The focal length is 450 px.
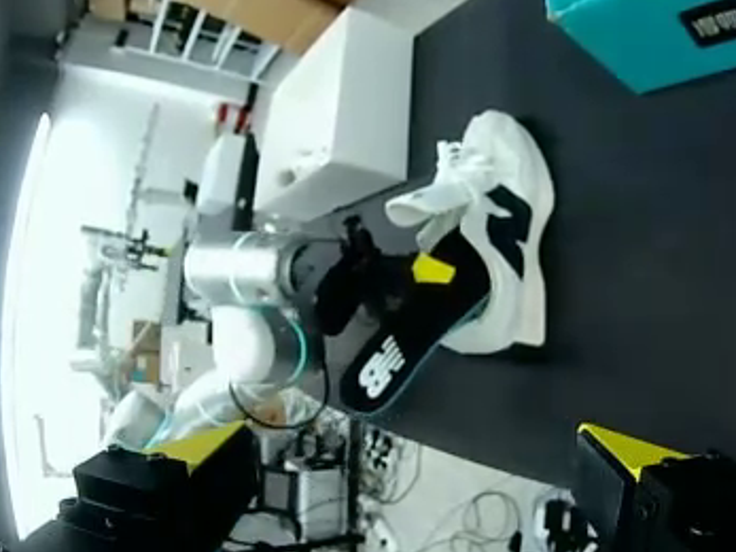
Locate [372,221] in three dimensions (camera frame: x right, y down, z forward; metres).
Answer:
(0.007, -0.097, 0.800)

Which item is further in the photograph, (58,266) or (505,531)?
(58,266)

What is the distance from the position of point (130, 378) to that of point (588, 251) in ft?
14.518

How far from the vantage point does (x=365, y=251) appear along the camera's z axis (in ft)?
1.584

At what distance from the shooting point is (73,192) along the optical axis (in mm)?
4225

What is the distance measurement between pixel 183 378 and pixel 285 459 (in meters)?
1.862

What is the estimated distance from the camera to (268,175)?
96.7 centimetres

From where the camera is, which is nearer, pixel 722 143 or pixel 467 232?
pixel 722 143

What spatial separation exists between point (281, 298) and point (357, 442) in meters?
1.737

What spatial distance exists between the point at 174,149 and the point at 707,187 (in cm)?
550.8

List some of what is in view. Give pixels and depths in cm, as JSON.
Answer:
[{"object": "shoe", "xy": [499, 209], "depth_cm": 45.7}]

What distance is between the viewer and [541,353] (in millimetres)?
457

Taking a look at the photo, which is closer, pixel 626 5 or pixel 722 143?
pixel 626 5

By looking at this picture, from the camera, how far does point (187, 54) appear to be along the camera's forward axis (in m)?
4.565

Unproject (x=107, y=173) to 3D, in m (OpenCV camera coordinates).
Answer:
(-3.019, -1.153, 4.441)

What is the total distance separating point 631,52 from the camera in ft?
1.020

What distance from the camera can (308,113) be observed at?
0.929 meters

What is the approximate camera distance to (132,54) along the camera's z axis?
447.1 centimetres
